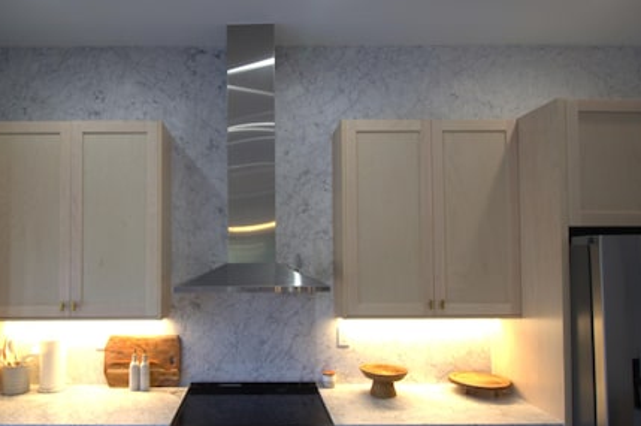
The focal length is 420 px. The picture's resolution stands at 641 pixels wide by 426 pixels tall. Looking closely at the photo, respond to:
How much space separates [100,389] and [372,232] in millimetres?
1722

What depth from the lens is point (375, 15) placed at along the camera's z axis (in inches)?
91.2

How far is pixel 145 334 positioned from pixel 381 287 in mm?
1350

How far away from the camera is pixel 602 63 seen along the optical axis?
2820 mm

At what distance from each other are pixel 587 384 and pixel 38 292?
2.56m

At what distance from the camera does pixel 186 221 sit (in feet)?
7.71

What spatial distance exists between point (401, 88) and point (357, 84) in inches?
10.1

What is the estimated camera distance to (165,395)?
2.06 metres

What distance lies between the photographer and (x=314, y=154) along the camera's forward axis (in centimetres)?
249

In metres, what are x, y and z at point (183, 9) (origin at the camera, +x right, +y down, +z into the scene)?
(-0.71, -1.03, 2.12)

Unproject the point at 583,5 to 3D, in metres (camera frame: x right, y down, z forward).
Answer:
(1.29, -1.03, 2.39)

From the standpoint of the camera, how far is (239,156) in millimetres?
2181

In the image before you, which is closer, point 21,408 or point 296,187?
point 21,408

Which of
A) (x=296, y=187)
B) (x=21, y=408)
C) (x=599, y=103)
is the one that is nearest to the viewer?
(x=21, y=408)

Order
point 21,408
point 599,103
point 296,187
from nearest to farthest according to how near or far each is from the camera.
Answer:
point 21,408 < point 599,103 < point 296,187

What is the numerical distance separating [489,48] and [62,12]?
2.39 metres

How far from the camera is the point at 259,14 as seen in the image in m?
2.20

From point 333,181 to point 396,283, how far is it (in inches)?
26.9

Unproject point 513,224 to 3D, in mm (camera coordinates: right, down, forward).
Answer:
(955, 72, 2271)

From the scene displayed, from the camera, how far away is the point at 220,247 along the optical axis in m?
2.36

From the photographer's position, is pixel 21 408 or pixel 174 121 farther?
pixel 174 121

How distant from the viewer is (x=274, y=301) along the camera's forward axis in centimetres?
238

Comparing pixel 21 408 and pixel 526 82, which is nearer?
pixel 21 408
